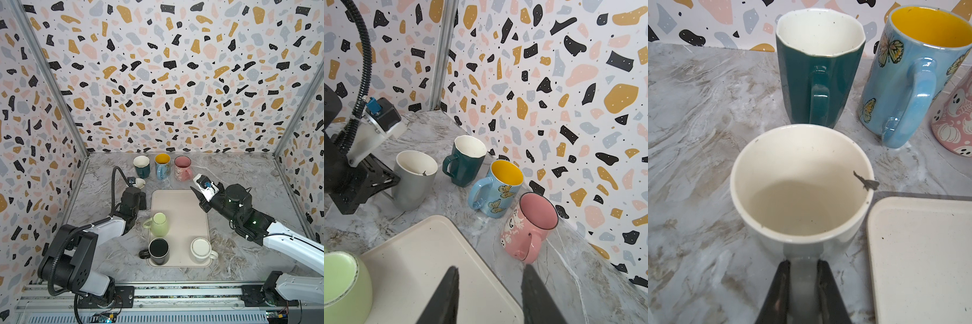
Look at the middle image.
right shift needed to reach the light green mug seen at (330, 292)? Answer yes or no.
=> No
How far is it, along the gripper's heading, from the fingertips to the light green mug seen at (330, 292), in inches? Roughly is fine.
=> ~3 inches
